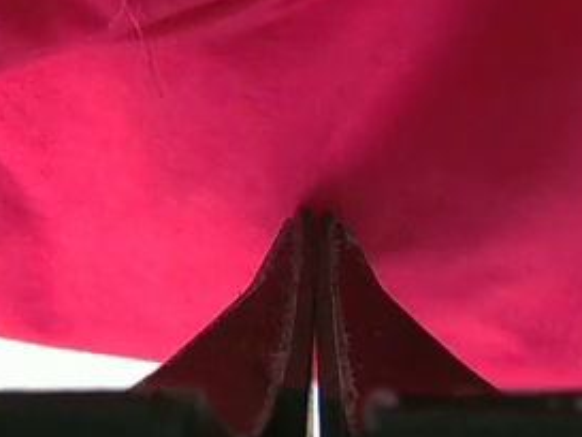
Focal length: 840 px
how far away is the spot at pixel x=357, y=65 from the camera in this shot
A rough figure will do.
0.13 m.

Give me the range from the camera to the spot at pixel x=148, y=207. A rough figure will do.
0.16 m.

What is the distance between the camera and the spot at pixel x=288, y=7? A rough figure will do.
0.12 m.

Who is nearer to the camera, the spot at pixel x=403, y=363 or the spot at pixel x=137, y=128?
The spot at pixel x=403, y=363.

